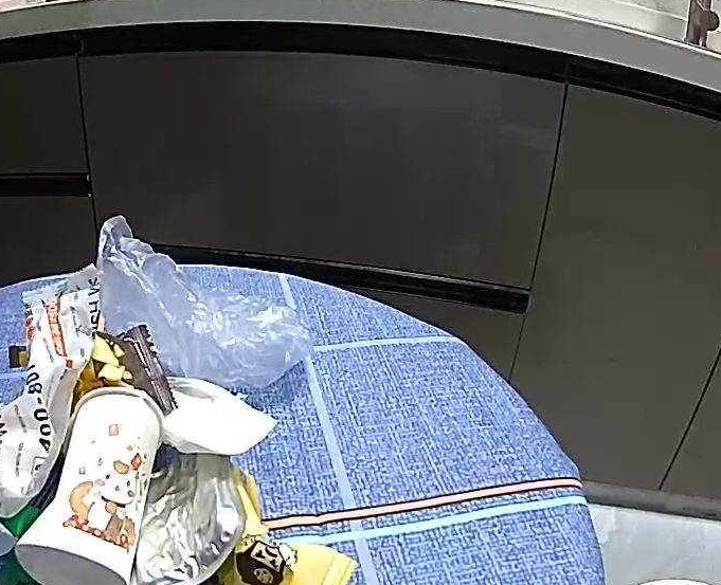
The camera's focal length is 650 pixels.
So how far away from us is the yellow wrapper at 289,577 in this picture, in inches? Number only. 9.5
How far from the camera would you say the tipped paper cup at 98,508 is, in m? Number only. 0.242
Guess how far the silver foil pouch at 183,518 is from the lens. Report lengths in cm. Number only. 27.2
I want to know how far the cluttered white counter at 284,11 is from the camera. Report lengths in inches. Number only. 31.3
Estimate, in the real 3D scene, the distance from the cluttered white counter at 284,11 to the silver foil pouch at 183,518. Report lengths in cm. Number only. 70.4
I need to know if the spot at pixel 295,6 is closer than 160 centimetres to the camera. Yes.
